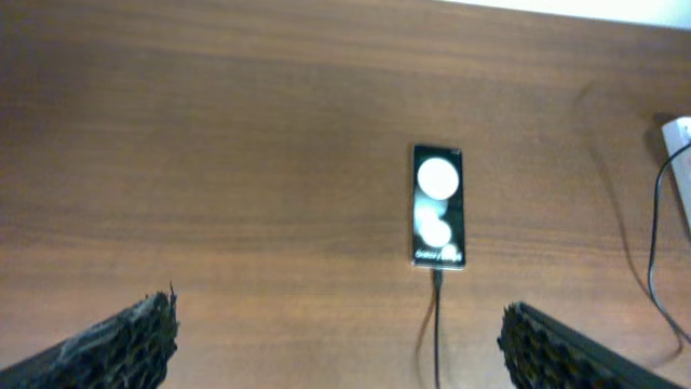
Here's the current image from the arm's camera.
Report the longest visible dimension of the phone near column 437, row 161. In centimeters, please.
16.6 cm
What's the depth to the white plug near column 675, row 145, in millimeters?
541 mm
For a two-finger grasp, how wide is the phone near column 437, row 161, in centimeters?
6.8 cm
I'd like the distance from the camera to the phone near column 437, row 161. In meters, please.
0.481 m
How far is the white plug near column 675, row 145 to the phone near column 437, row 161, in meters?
0.393 m
